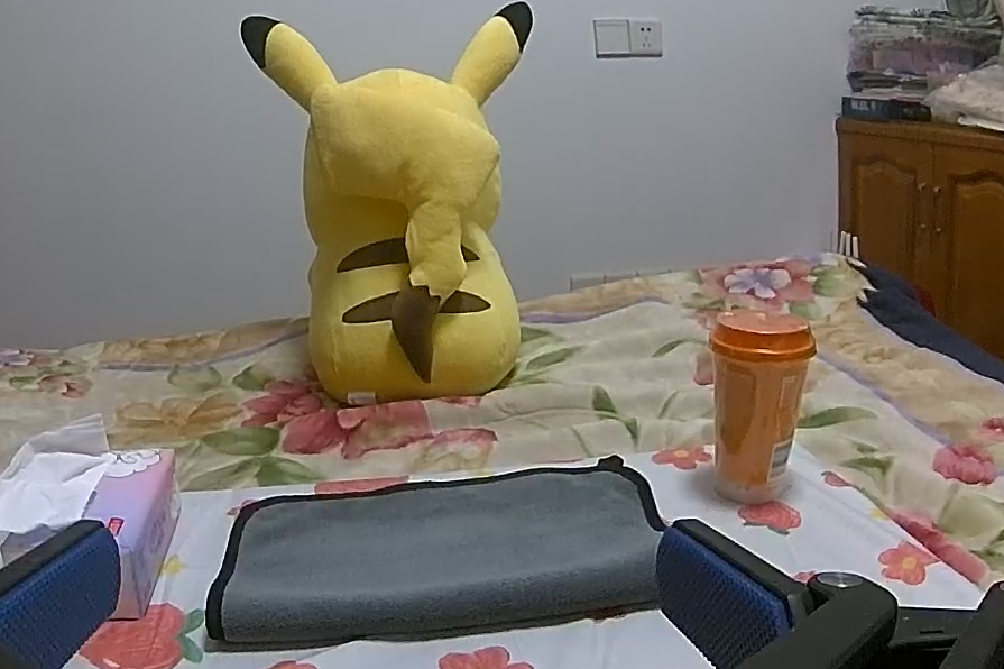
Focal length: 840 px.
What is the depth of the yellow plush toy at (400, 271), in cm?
91.7
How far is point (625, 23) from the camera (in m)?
1.830
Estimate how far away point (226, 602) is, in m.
0.472
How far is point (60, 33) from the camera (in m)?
1.708
